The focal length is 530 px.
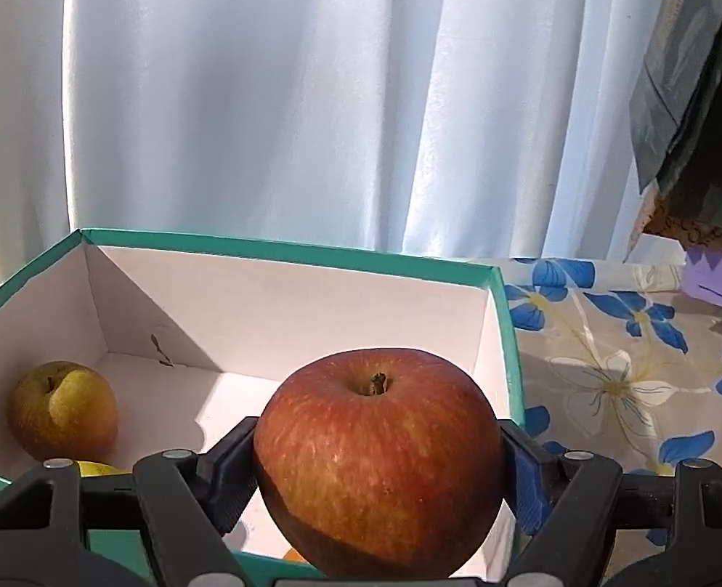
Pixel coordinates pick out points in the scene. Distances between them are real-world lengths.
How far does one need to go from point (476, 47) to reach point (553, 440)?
1.108 feet

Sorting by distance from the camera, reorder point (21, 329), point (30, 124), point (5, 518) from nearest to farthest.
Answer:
1. point (5, 518)
2. point (21, 329)
3. point (30, 124)

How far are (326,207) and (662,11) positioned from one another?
36.2cm

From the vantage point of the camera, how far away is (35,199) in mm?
472

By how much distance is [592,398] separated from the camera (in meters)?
0.36

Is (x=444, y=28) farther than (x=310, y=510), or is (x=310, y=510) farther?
(x=444, y=28)

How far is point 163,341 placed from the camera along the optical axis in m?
0.38

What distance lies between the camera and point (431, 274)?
311mm

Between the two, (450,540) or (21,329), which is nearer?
(450,540)

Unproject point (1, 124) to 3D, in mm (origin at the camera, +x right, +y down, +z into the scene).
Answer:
(-342, -160, 414)

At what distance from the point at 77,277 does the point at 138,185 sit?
160 mm

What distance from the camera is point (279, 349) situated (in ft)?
1.17

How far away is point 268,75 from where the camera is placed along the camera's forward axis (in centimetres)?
45.1

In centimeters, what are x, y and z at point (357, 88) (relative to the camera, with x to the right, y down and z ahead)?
(-0.4, -18.4, 46.6)

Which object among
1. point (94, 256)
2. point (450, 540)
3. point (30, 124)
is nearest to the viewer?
point (450, 540)

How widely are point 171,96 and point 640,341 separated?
0.46m

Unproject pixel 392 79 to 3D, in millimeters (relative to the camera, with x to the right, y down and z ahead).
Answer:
(28, -194, 467)

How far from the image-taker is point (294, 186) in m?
0.52

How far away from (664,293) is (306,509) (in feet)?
1.68

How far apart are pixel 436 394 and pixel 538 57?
17.02 inches

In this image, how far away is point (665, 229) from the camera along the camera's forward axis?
1.274 feet

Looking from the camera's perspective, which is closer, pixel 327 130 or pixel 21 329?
pixel 21 329

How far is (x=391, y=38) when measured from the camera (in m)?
0.44
